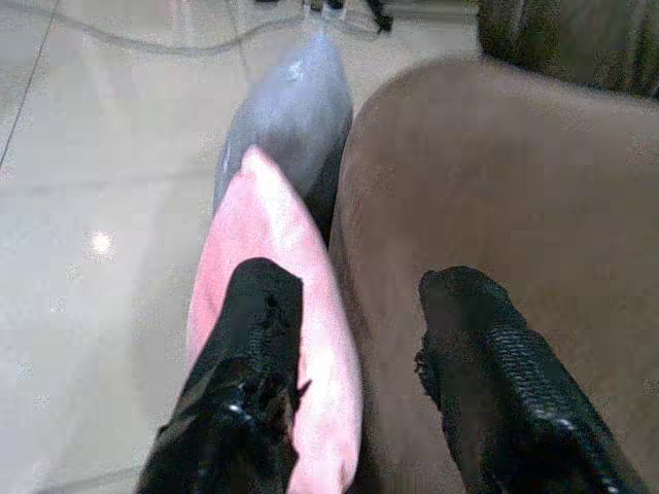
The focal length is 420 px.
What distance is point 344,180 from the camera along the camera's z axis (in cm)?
37.1

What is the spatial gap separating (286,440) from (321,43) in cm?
51.1

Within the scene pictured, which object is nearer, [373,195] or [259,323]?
[259,323]

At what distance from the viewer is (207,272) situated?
34.4cm

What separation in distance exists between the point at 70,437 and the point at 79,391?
64 mm

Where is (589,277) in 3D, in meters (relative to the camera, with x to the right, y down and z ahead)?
(0.160, 0.021, 0.258)

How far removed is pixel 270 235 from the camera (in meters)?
0.32

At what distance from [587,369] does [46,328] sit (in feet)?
2.47

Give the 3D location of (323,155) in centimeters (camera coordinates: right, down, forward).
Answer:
(-0.8, -9.2, 43.8)

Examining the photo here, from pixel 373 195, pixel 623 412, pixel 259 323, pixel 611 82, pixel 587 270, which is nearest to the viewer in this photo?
pixel 259 323

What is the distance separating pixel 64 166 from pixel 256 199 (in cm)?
78.2

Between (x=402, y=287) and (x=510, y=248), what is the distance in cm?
7.6

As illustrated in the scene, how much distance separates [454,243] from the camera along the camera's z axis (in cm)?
28.1

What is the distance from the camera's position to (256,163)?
0.37 metres

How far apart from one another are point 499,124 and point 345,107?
19.1cm

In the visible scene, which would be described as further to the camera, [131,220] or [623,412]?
[131,220]

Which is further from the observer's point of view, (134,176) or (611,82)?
(134,176)

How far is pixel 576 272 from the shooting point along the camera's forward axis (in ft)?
0.86

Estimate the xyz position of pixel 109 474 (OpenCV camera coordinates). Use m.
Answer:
(-0.295, 0.307, 0.555)

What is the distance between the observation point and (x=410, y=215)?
0.30 metres

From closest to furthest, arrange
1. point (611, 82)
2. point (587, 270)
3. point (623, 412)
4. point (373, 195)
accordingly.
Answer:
point (623, 412)
point (587, 270)
point (373, 195)
point (611, 82)

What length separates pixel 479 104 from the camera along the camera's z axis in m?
0.40

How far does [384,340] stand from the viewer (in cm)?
26.1
